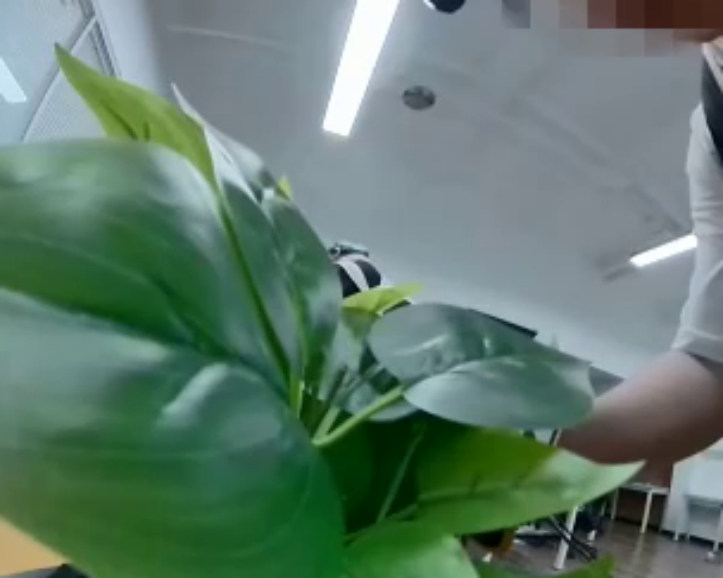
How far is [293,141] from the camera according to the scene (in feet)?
10.11

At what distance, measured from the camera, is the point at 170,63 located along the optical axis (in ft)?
7.79

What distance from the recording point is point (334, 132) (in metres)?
2.70

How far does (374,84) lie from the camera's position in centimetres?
237.1

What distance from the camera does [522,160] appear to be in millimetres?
2647

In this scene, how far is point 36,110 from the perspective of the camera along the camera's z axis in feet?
3.32

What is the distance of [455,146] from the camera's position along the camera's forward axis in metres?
2.70

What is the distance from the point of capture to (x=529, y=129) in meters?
2.44

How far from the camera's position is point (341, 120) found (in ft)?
8.51

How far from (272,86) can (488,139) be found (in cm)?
158.8

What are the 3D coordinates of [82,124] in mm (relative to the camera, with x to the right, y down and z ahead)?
(-1221, -870, 1376)

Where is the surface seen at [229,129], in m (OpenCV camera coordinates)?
(-1.081, -1.464, 3.079)

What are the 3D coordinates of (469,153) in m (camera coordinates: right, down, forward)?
(0.790, -0.981, 2.723)
